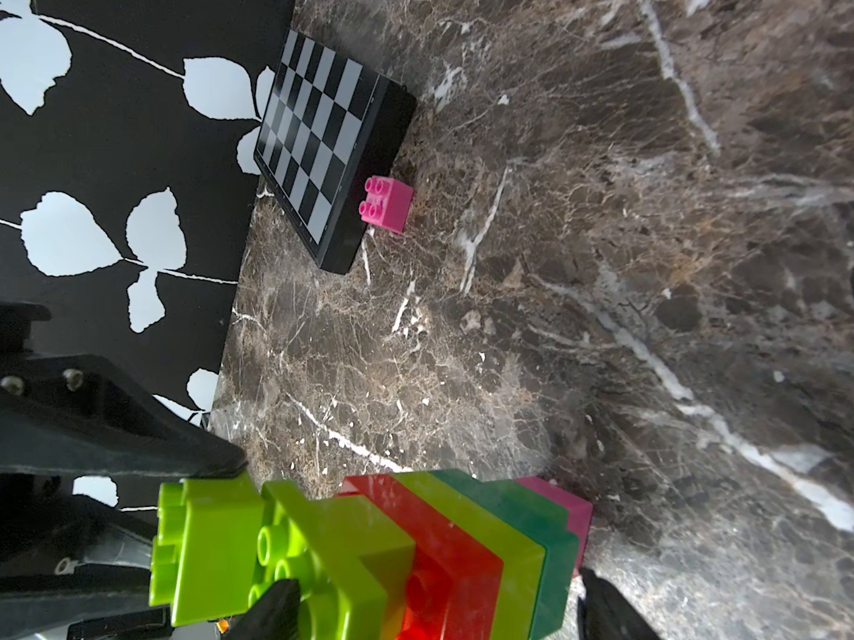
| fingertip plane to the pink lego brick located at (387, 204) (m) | 0.244 |
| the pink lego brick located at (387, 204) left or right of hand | left |
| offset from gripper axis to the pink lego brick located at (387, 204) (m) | left: 0.038 and up: 0.051 |
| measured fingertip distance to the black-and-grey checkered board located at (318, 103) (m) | 0.406 |
